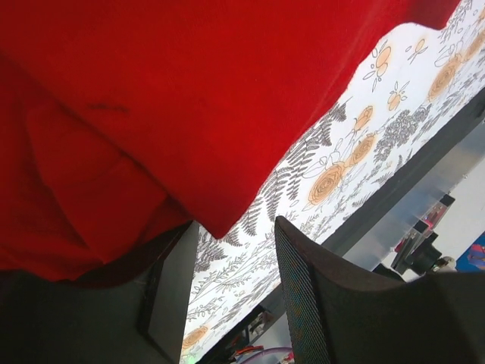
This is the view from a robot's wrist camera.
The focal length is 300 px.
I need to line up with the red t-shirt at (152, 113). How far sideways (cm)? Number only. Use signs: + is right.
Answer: -2.2
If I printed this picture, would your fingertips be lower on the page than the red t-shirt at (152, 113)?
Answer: yes
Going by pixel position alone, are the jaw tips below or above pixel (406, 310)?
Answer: above
